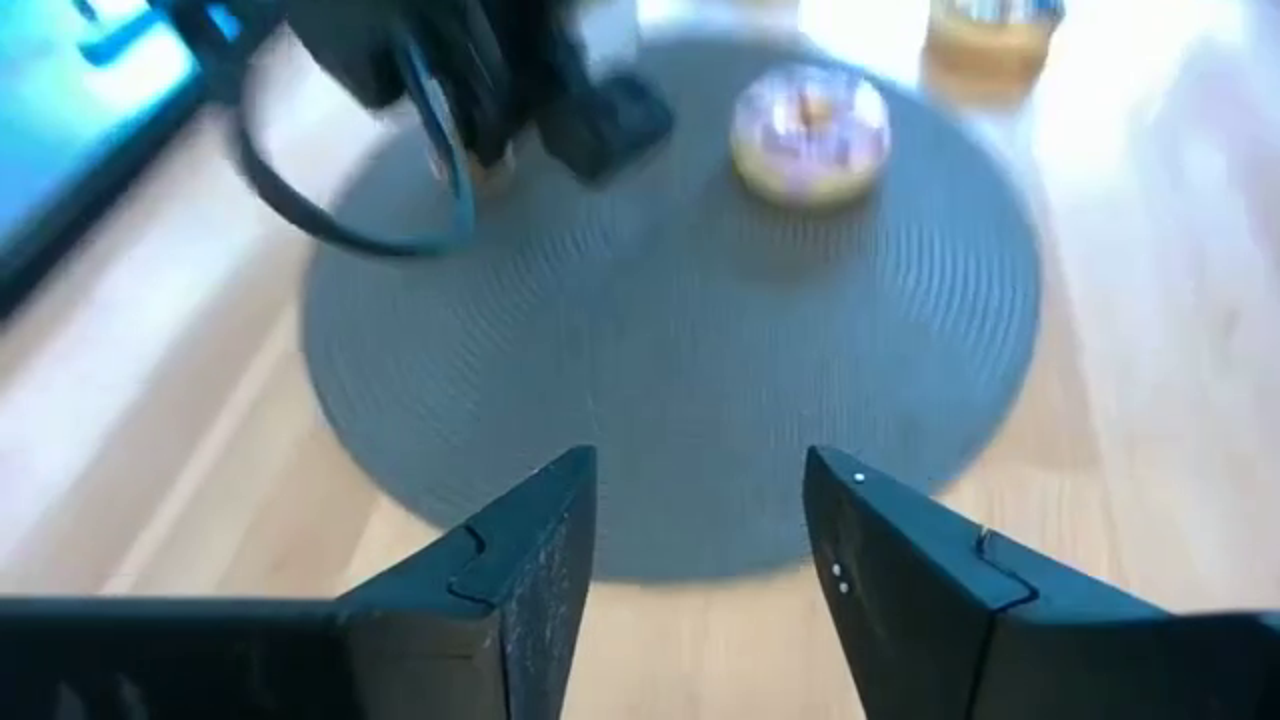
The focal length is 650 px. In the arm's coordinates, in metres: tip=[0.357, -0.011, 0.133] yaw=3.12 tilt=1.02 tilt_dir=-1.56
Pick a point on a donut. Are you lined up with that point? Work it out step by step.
Donut: pixel (811, 111)
Spot straight below the gripper: (700, 683)
Error right in the image ≈ 0.071 m
Error up in the image ≈ 0.266 m
Image right, in the arm's axes = (cos(yaw), sin(yaw)) = (cos(3.12), sin(3.12)) = (-1.000, 0.022)
Image up, in the arm's axes = (-sin(yaw), cos(yaw)) = (-0.022, -1.000)
Move = error right * image right + error up * image up = 0.071 * (-1.000, 0.022) + 0.266 * (-0.022, -1.000) = (-0.077, -0.264) m
Target = tip + move = (0.357, -0.011) + (-0.077, -0.264) = (0.280, -0.275) m
Length of the move = sqrt((-0.077)^2 + (-0.264)^2) = 0.275 m
Lined up (within 0.02 m)? 0.275 >= 0.02, so no
